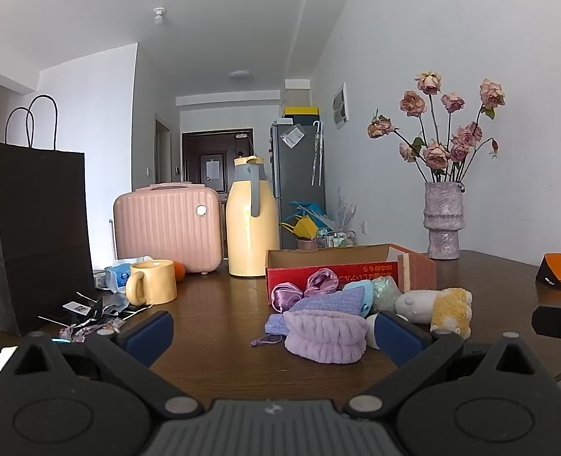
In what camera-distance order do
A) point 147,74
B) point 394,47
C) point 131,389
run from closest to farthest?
point 131,389 < point 394,47 < point 147,74

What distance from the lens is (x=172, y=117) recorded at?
439.6cm

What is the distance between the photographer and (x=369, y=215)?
2.193 m

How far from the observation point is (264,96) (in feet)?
15.335

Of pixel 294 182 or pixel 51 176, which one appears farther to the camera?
pixel 294 182

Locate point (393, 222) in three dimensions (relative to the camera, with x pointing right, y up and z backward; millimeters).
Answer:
(665, 35, -1777)

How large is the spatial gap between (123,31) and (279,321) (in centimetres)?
323.0

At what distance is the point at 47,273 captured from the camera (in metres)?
0.459

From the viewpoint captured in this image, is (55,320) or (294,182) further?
(294,182)

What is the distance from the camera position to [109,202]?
9.134ft

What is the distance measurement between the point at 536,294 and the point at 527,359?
0.618 meters

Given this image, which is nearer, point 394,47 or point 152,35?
point 394,47

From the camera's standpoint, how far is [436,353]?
3.00 inches

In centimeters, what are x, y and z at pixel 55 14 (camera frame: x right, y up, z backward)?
(-196.3, 189.8, -175.0)

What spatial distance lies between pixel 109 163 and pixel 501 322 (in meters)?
3.218

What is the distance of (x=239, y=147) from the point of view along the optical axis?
5.067m

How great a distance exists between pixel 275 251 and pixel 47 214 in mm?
538

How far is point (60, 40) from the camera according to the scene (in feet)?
7.098

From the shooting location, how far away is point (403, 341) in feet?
0.337

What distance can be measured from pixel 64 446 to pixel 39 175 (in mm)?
590

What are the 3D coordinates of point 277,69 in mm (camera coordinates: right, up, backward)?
(-32, 2088, -3781)

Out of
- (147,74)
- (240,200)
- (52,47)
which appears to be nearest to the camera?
(240,200)

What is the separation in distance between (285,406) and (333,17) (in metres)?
3.075
